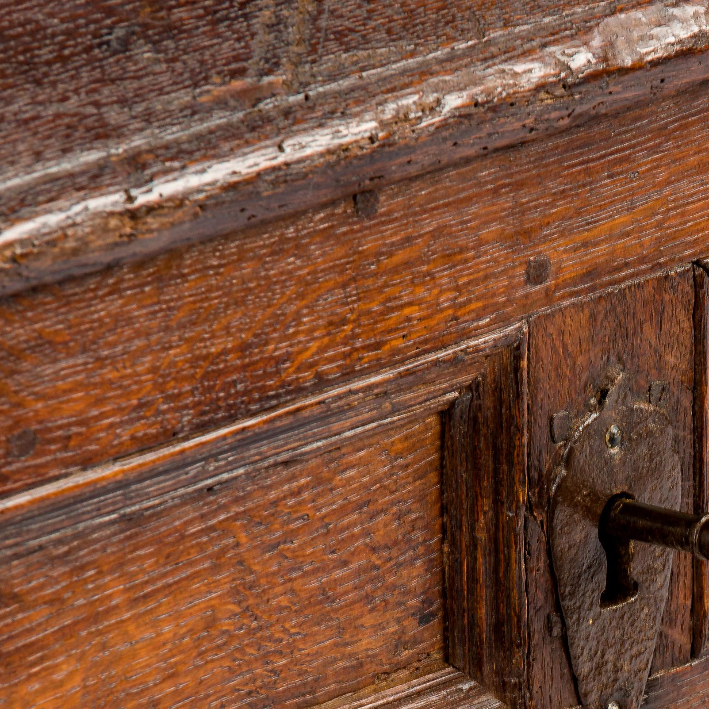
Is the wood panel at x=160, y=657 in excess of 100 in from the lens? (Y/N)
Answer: N
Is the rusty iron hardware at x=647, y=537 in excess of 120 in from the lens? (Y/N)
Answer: N
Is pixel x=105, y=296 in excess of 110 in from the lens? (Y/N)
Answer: N
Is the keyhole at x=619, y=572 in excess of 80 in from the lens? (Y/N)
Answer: N
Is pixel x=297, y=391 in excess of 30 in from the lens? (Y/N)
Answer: Y
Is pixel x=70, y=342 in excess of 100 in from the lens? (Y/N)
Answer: N
